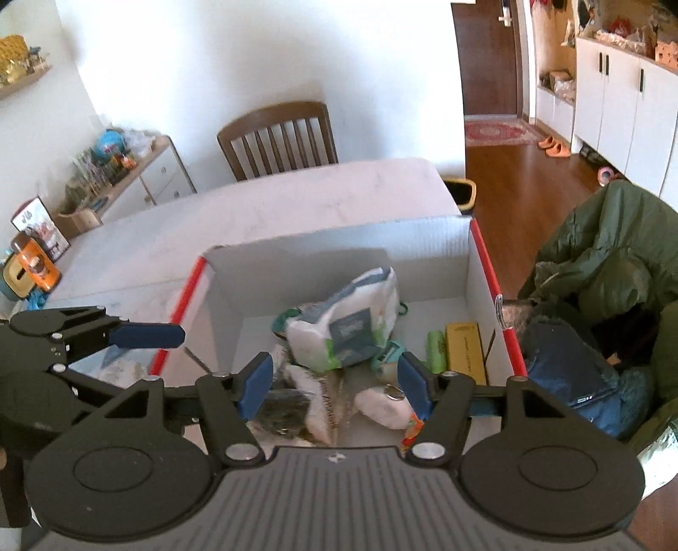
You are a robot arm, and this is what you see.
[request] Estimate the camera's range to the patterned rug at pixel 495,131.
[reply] 2.23 meters or so.
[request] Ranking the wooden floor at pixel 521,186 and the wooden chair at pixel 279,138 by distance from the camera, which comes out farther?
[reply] The wooden floor lies farther out.
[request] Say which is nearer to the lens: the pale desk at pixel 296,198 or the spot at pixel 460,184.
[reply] The pale desk at pixel 296,198 sits closer.
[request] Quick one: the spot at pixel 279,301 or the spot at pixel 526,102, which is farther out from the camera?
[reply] I'd go with the spot at pixel 526,102.
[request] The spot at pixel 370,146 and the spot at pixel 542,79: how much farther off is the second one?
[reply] My estimate is 0.62 meters.
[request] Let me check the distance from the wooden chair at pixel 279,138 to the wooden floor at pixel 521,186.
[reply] It comes to 1.48 meters.
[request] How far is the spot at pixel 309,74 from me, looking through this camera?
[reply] 1.04 meters from the camera.
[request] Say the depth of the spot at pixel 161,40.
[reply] Somewhere near 0.87 meters.
